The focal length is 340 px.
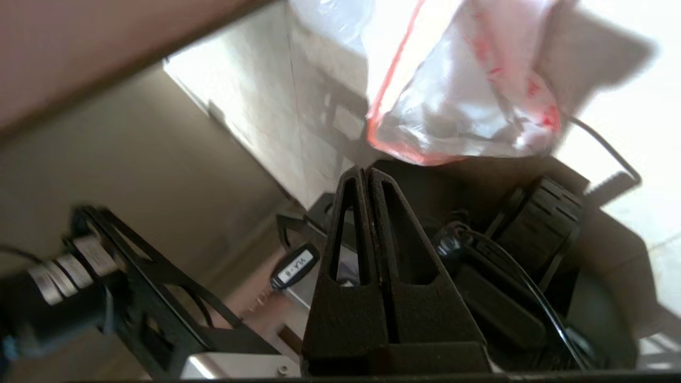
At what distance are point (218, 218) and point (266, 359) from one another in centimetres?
83.5

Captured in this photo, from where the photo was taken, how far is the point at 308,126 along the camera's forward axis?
78.6 centimetres

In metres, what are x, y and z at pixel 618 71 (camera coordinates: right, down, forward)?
(0.256, -0.112, 0.311)

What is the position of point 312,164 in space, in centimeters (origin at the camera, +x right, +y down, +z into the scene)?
(-7.6, -7.4, 89.8)

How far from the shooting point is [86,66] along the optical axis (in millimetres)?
403

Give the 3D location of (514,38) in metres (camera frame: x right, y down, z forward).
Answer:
(0.172, -0.155, 0.338)

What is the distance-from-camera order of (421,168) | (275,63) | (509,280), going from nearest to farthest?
(509,280)
(421,168)
(275,63)

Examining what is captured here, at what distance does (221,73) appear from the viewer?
0.935 m

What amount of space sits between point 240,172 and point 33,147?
0.581 m

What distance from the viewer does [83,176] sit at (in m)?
1.005

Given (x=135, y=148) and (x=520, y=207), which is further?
(x=135, y=148)

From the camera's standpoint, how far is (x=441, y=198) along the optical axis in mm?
487

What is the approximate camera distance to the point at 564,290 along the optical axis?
0.415 m

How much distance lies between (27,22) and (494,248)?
51.9 cm

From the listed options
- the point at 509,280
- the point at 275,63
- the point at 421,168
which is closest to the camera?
the point at 509,280

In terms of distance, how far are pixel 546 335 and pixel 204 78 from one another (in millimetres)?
1058

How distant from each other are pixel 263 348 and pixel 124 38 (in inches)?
15.71

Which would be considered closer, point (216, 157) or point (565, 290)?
point (565, 290)

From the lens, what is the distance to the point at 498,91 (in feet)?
1.160

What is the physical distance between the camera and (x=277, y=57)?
696 mm

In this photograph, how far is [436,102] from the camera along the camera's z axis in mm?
354

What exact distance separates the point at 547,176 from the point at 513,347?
0.766 feet

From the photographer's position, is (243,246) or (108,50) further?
(243,246)
